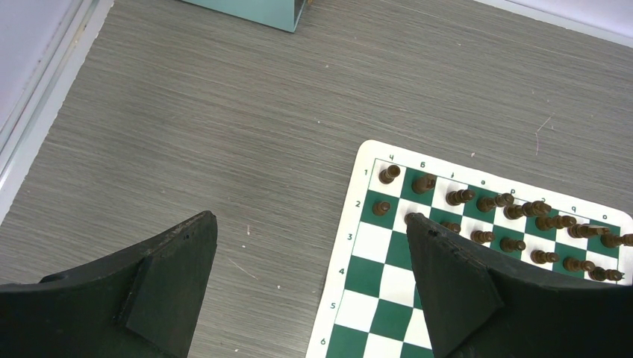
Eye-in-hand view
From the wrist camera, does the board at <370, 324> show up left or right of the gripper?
right
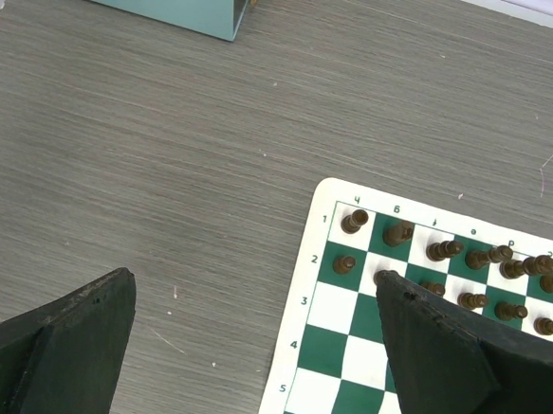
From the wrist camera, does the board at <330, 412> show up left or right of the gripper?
right
